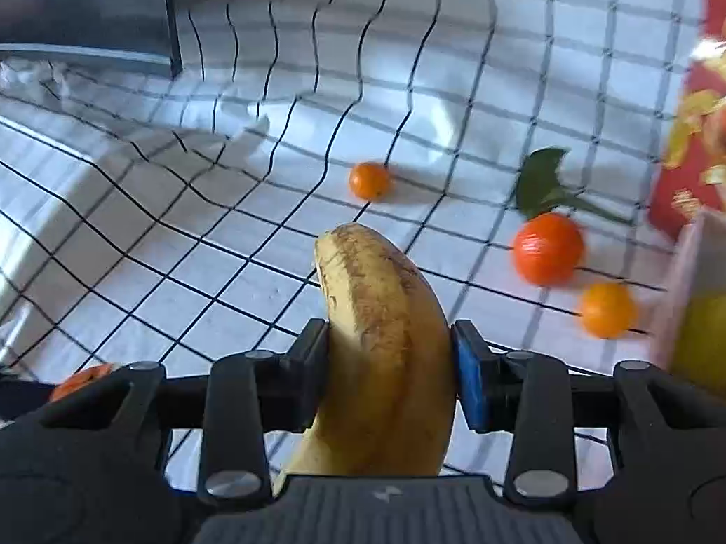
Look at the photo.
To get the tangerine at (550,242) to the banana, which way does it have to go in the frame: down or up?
Down

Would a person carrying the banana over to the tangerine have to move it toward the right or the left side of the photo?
Right

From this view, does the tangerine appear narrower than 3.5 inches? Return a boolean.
True

